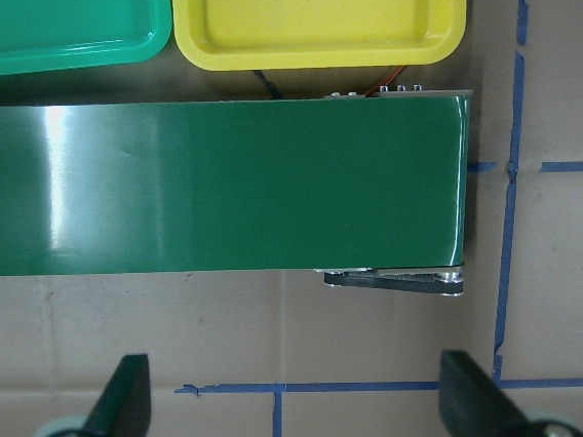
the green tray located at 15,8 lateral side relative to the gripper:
left
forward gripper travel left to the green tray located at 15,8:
312 millimetres
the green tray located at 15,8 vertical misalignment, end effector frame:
204 millimetres up
